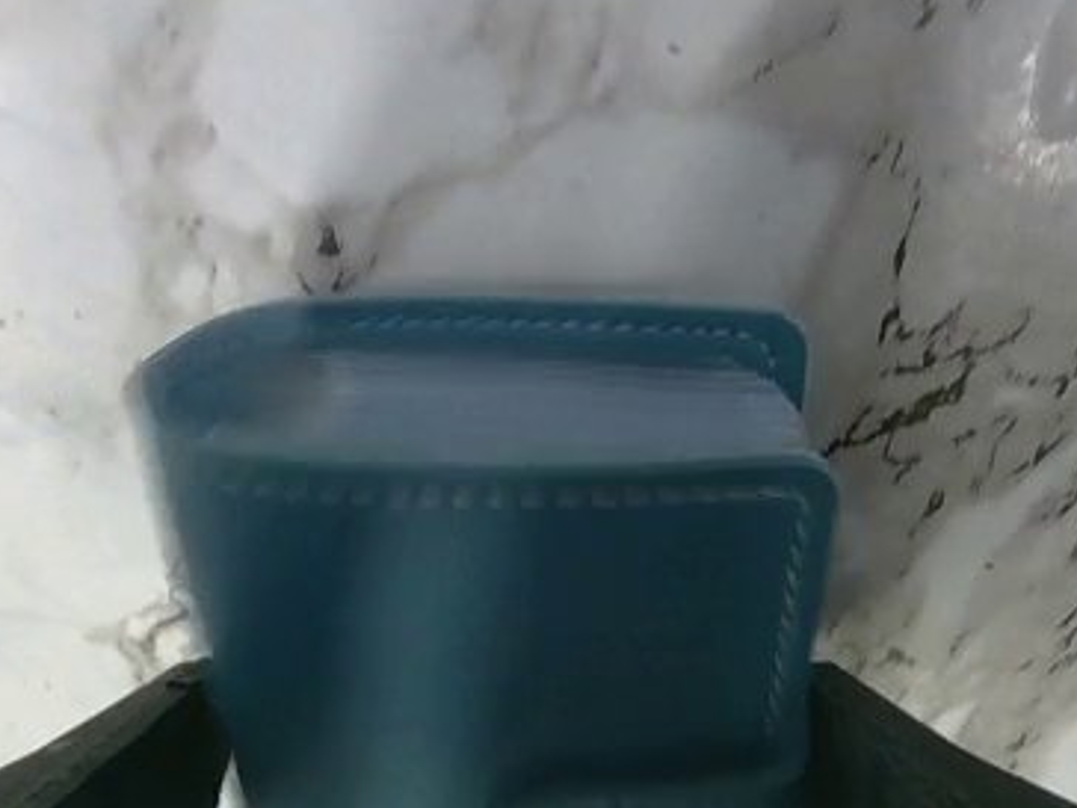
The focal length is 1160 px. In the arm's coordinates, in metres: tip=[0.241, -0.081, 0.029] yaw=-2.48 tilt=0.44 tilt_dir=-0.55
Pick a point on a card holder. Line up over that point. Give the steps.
Card holder: at (501, 546)
Spot straight below the gripper: (508, 693)
Error right in the image ≈ 0.006 m
Error up in the image ≈ 0.034 m
Image right, in the arm's axes = (cos(yaw), sin(yaw)) = (cos(-2.48), sin(-2.48)) = (-0.789, -0.614)
Image up, in the arm's axes = (-sin(yaw), cos(yaw)) = (0.614, -0.789)
Move = error right × image right + error up × image up = 0.006 × (-0.789, -0.614) + 0.034 × (0.614, -0.789) = (0.016, -0.031) m
Goal = tip + move = (0.241, -0.081) + (0.016, -0.031) = (0.257, -0.112) m
Distance to move = √(0.016² + (-0.031)²) = 0.035 m
Lined up to begin with (within 0.02 m)? 0.035 ≥ 0.02, so no
